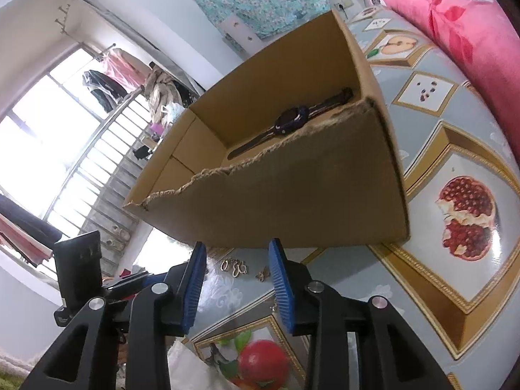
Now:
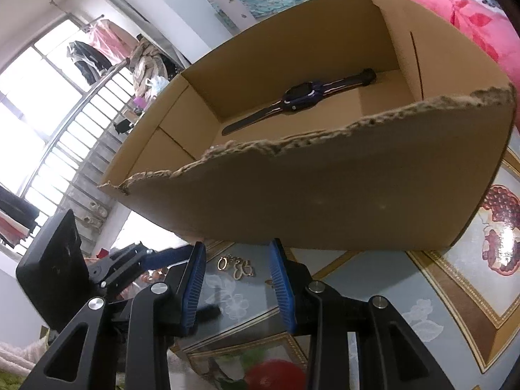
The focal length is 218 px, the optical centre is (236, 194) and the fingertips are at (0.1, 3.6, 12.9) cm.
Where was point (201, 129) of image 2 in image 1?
[209, 155]
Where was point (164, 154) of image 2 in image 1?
[178, 179]
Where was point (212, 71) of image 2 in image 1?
[214, 104]
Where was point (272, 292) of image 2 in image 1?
[260, 285]
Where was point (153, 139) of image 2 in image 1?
[167, 166]
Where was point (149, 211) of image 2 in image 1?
[165, 225]
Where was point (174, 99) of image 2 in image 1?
[184, 130]
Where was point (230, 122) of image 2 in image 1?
[234, 147]
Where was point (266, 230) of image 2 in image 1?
[259, 235]
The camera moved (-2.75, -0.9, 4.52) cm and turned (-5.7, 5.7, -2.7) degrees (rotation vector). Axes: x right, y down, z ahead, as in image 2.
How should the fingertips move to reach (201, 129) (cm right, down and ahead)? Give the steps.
In image 1: (209, 155)
Lens distortion: too large to triangulate
Depth by eye ≈ 32.4 cm
Right of the camera ≈ -5.5 cm
Down from the camera ≈ -10.1 cm
From the fingertips = (right, down, depth) - fingertips = (-5.5, -10.1, 32.4) - (0.1, 3.6, 12.9) = (-5.6, -13.7, 19.5) cm
Would closing now pinch that exact spot? no
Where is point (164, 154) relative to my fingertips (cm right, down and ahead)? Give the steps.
In image 1: (178, 179)
Lens distortion: too large to triangulate
Depth by eye ≈ 27.2 cm
Right of the camera ≈ -9.5 cm
Down from the camera ≈ -5.2 cm
From the fingertips = (right, down, depth) - fingertips = (-9.5, -5.2, 27.2) - (0.1, 3.6, 12.9) = (-9.6, -8.8, 14.3) cm
Would closing now pinch that exact spot? no
